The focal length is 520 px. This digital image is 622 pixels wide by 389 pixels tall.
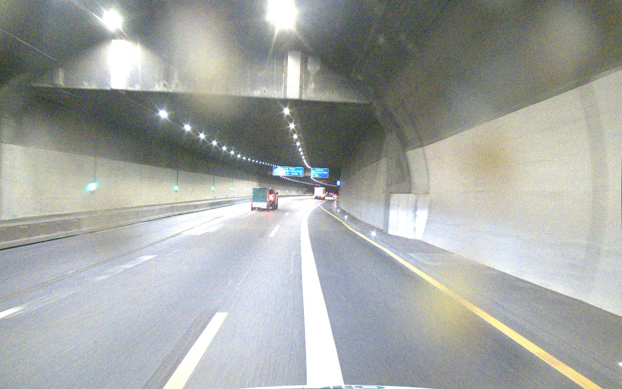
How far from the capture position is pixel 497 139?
1114 cm

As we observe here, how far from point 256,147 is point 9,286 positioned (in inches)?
1506

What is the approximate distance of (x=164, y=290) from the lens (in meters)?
8.04

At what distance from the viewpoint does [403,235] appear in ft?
61.7

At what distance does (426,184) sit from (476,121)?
6.05 meters

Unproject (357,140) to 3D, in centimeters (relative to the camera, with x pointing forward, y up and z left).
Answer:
(3571, 332, -282)

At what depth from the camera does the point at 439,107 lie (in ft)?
46.7

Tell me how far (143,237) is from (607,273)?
13.5 m

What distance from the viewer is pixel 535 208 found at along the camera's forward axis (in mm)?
9617

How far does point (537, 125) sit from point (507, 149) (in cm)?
155

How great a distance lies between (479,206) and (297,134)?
21.1m

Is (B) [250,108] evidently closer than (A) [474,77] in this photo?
No

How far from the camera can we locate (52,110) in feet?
81.6

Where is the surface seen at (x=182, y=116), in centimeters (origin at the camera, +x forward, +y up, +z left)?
(2756, 376, 702)

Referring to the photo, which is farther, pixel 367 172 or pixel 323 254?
pixel 367 172

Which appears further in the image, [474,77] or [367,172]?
[367,172]

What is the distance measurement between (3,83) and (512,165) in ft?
61.6

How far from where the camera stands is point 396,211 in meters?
19.5

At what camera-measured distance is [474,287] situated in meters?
8.34

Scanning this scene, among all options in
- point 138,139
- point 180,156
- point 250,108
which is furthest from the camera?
point 180,156

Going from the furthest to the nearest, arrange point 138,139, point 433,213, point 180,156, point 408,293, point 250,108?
1. point 180,156
2. point 138,139
3. point 250,108
4. point 433,213
5. point 408,293

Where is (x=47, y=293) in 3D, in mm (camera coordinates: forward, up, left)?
(7732, -1438, 3977)

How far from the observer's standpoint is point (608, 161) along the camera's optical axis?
7.35 meters
